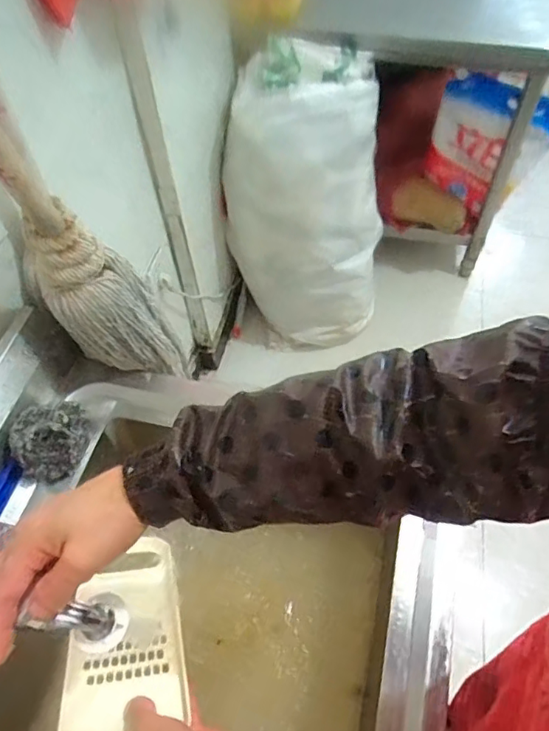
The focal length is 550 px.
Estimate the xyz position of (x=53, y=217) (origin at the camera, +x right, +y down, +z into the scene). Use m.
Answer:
(-0.233, -0.157, 0.584)

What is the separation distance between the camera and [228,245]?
154.4cm

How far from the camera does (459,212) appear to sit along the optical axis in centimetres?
165.4

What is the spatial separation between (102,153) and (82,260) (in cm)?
36.7

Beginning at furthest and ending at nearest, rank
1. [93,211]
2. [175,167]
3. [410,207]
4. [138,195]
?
[410,207]
[175,167]
[138,195]
[93,211]

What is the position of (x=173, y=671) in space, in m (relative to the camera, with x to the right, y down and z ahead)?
(-0.091, 0.278, 0.506)

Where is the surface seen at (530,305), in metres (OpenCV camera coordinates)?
(0.883, -0.207, 1.857)

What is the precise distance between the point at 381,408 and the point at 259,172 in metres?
0.993

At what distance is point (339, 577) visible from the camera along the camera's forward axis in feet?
2.593

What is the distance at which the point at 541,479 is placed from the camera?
0.295m

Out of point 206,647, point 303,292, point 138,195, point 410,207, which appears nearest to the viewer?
point 206,647

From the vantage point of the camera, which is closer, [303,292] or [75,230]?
[75,230]

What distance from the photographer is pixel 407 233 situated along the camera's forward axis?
5.613 ft

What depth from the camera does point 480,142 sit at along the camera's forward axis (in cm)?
139.6

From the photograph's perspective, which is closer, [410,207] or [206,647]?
[206,647]

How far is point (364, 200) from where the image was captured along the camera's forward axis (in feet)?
4.494

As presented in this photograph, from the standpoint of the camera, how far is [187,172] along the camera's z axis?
4.309ft

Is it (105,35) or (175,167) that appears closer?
(105,35)

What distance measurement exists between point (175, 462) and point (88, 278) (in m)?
0.368

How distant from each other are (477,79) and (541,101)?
0.155 metres

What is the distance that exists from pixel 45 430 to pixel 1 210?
0.890 feet

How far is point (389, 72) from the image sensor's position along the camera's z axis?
1.226 m

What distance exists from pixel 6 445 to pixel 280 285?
3.108 feet
